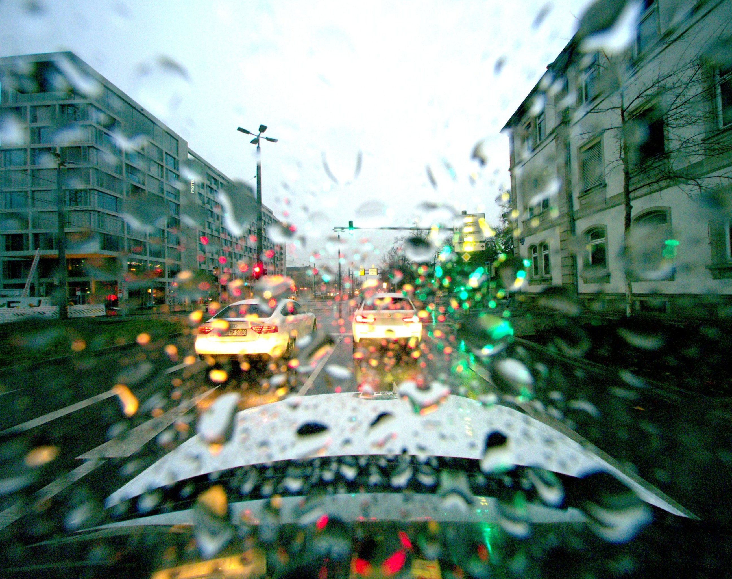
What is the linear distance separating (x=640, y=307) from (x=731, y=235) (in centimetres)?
319

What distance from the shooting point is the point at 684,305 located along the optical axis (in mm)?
8538

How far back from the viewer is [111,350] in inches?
290

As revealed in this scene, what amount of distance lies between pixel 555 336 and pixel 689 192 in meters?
6.60

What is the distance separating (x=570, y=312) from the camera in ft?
43.1

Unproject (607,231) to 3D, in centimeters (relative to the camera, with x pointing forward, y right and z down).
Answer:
(1131, 975, -231)

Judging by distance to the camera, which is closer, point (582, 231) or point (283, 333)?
point (283, 333)

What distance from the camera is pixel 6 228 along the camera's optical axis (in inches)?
1587

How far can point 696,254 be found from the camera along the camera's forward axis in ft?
26.9

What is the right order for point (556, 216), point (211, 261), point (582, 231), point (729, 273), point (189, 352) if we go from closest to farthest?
point (189, 352), point (729, 273), point (582, 231), point (556, 216), point (211, 261)

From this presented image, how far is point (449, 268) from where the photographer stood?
54.5 ft

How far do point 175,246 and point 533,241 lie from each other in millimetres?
63578

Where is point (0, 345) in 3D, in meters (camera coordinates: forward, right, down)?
(9.06, -12.28, 1.88)

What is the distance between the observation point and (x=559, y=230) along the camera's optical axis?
13927 millimetres

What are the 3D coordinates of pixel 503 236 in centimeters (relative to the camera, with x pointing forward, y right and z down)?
(1559, 752, -290)

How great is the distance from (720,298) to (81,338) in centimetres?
2030

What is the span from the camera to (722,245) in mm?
7675

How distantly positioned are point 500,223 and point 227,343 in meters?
15.2

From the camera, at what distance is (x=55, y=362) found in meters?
6.04

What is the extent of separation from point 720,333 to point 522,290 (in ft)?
35.3

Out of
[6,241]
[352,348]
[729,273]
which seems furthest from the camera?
[6,241]

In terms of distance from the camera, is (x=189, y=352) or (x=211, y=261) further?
(x=211, y=261)

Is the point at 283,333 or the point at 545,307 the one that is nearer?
the point at 283,333
